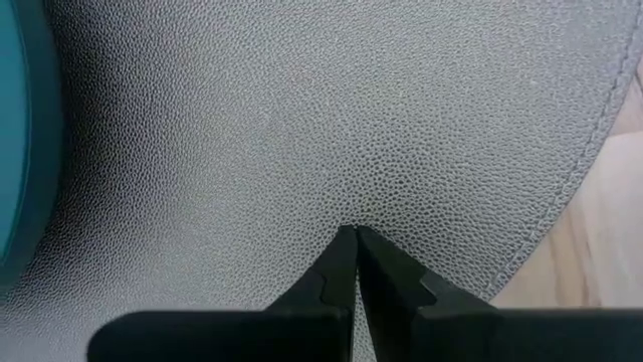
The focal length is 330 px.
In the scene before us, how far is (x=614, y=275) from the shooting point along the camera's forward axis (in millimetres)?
93

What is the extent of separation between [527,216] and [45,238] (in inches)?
6.85

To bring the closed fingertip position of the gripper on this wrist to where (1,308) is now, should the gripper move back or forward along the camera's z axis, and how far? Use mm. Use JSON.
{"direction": "forward", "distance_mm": 22}

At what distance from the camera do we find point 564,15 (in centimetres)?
8.9

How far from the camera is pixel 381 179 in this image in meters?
0.10

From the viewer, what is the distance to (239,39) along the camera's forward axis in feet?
0.36

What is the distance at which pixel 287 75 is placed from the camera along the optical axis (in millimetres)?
107

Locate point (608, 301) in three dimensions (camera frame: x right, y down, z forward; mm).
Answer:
(82, 34, 93)

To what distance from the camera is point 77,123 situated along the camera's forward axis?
4.86 inches

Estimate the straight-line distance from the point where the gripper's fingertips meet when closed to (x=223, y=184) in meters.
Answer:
0.05

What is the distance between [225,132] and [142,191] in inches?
1.56

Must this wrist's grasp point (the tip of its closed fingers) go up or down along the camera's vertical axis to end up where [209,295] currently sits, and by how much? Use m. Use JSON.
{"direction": "down", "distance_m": 0.021}

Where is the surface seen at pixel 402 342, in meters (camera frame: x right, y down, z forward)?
(0.016, 0.032, 0.065)

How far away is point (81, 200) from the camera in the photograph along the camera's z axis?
12.5 centimetres

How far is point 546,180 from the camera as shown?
94 millimetres

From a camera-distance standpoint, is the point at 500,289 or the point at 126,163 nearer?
the point at 500,289

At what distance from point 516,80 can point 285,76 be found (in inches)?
2.76

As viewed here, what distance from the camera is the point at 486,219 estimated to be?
0.10 m

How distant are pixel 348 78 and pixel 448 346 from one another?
0.266 feet

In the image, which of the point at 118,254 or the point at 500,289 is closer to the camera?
the point at 500,289

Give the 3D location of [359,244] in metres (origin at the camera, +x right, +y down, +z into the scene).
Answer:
(0.010, 0.017, 0.093)

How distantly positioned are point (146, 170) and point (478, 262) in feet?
0.39

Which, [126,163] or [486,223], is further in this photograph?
[126,163]

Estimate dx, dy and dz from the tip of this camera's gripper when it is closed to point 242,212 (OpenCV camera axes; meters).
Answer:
(-0.039, -0.008, 0.004)
